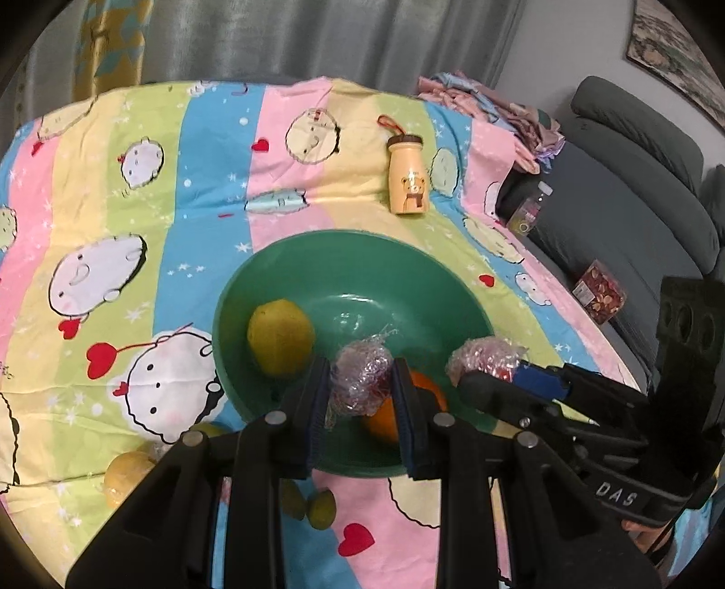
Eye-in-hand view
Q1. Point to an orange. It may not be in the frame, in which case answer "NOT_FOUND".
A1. (385, 422)

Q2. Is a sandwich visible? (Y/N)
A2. N

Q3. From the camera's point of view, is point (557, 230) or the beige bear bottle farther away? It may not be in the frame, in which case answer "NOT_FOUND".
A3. That would be point (557, 230).

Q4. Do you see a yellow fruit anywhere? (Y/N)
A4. Y

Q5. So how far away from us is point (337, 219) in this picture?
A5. 40.6 cm or so.

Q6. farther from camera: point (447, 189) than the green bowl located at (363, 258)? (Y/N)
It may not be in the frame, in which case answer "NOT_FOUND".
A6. Y

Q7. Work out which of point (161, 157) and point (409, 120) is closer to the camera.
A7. It's point (161, 157).

